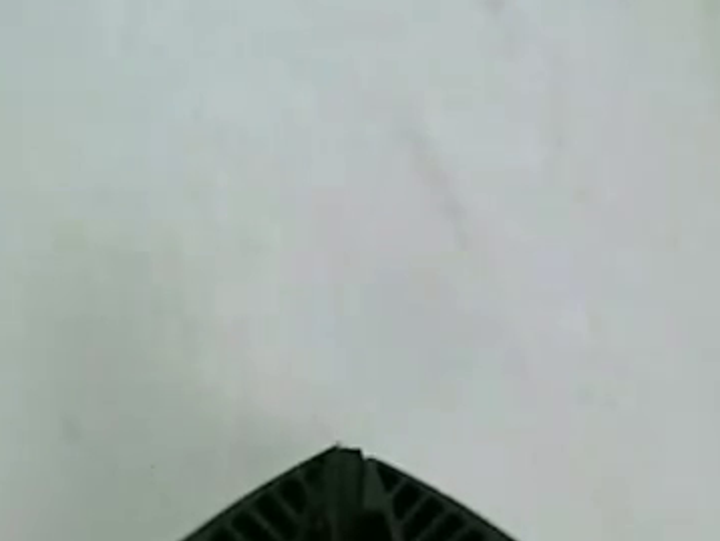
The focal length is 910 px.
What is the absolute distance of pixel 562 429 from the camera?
6.45 inches

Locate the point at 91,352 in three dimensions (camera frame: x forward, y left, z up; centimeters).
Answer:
(20.7, 6.0, -1.9)

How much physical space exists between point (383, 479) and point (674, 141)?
0.10m

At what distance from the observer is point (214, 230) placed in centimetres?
20.6

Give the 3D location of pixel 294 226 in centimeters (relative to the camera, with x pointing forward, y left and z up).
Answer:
(19.9, 1.4, 0.9)

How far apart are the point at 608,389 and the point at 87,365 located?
11.5 centimetres

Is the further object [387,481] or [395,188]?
[395,188]

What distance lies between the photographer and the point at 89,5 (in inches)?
9.57

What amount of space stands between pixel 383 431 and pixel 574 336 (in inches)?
1.62

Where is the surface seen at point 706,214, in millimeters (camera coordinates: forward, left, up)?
(168, -65, 11)

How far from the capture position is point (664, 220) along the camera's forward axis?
0.17 meters

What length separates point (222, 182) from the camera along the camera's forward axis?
210 millimetres

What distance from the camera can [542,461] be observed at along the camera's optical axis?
0.16 m

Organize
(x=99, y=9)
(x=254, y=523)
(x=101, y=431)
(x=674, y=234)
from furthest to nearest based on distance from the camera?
1. (x=99, y=9)
2. (x=101, y=431)
3. (x=674, y=234)
4. (x=254, y=523)

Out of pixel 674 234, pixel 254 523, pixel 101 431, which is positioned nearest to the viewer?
pixel 254 523

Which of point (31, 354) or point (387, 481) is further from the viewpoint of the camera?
point (31, 354)

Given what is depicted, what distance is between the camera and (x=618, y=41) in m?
0.19

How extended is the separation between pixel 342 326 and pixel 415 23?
70 millimetres

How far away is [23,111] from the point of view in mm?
239

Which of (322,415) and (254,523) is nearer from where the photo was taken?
(254,523)

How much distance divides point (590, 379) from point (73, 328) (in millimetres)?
117

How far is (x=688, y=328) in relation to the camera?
162 mm

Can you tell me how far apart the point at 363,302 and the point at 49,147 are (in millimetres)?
96
